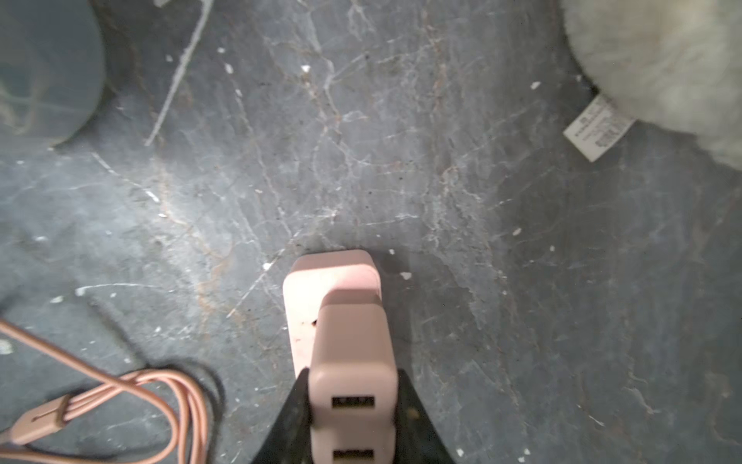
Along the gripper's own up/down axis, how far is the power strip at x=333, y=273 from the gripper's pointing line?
Just 2.2 centimetres up.

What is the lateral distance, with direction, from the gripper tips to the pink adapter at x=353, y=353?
Around 0.2 centimetres left.

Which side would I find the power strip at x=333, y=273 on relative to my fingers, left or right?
left

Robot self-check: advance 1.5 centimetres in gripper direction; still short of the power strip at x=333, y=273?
yes

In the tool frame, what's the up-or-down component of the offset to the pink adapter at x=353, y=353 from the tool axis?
Jog 2.6 centimetres up.

